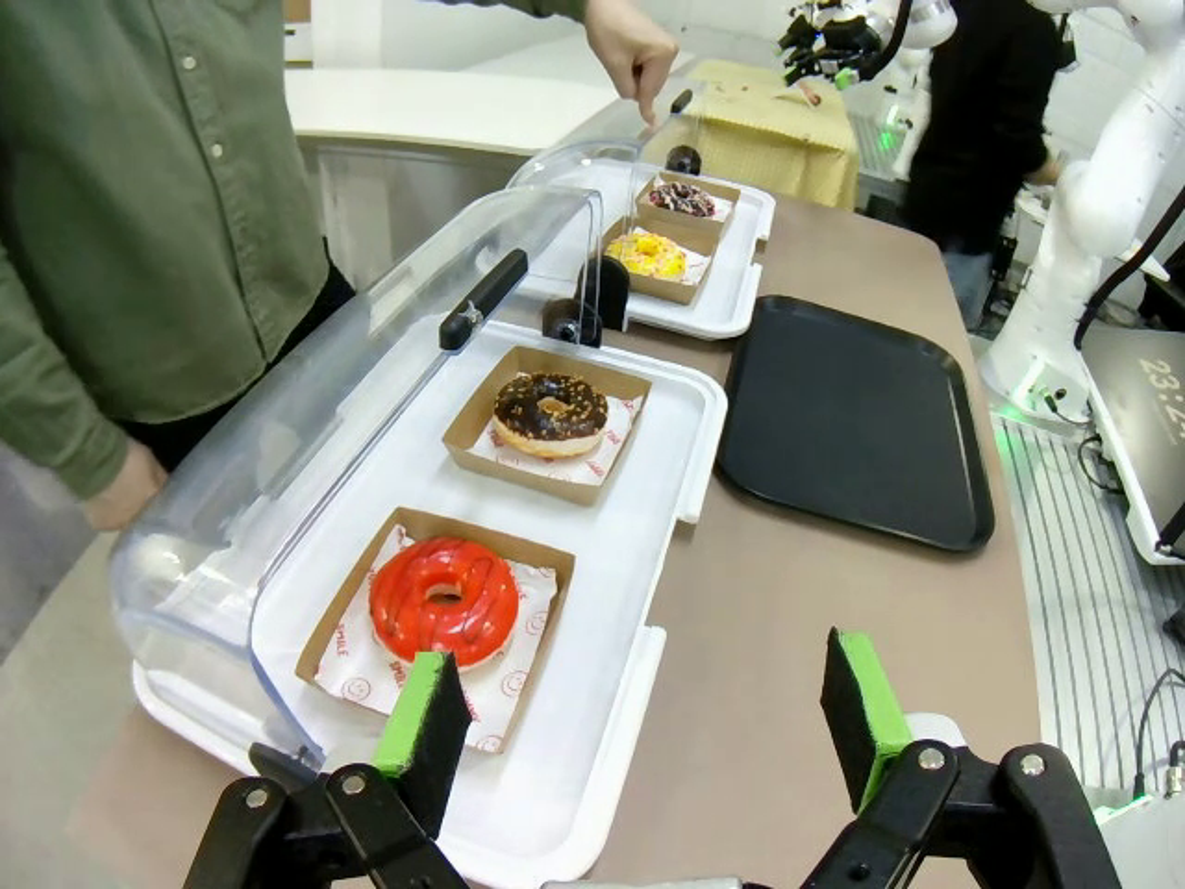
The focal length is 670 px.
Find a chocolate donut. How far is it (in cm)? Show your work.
Pixel: (548, 415)
Opposite edges: (495, 414), (606, 414)
Size in the image = 606 - 495 = 111 px
Physical size ~ 9.4 cm
Distance from the camera = focal length * physical size / size in the image = 670 * 9.4 / 111 = 56.7 cm
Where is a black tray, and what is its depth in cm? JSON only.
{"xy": [848, 426], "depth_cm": 66.1}
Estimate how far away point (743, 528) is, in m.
0.549
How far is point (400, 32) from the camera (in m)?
1.528
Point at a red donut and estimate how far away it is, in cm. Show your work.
Pixel: (447, 593)
Opposite edges: (370, 591), (517, 610)
Size in the image = sqrt((517 - 370)**2 + (610 - 591)**2) = 148 px
Physical size ~ 9.6 cm
Distance from the camera = focal length * physical size / size in the image = 670 * 9.6 / 148 = 43.5 cm
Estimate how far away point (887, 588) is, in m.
0.515
